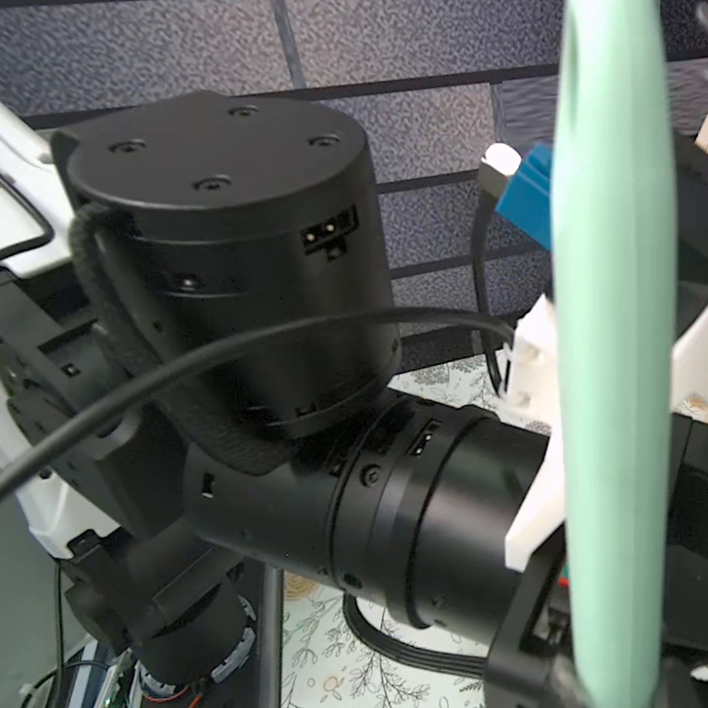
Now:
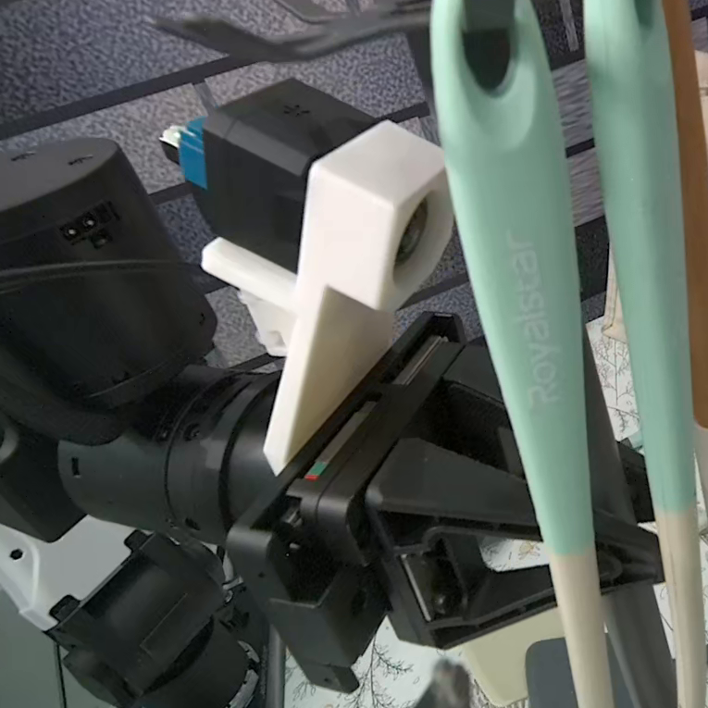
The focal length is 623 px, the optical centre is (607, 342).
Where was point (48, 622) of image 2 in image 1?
[63, 552]
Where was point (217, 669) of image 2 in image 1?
[218, 625]
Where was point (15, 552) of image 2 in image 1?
[45, 471]
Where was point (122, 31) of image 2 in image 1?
out of view
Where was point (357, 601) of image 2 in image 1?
moved
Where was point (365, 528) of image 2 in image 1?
moved
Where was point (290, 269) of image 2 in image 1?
moved
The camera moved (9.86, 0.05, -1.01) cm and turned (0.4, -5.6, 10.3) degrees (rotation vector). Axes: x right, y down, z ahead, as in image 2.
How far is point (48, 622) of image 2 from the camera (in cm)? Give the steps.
Match in image 1: (63, 552)
Lens distortion: small, but non-square pixels can throw off triangulation
Depth by eye ≈ 36.8 cm
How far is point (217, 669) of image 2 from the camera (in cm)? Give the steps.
Match in image 1: (218, 625)
Lens distortion: small, but non-square pixels can throw off triangulation
Depth by eye ≈ 44.4 cm
